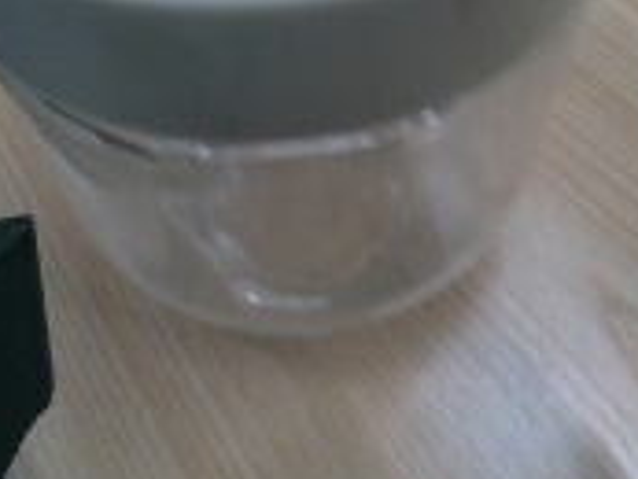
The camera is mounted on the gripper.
* **distance between the jar at <278, 38> and the point at <518, 425>:** 8.9 centimetres
* **measured depth of the jar at <278, 38>:** 6.6 centimetres
* **the point at <569, 219> depth from viewpoint:** 14.9 centimetres
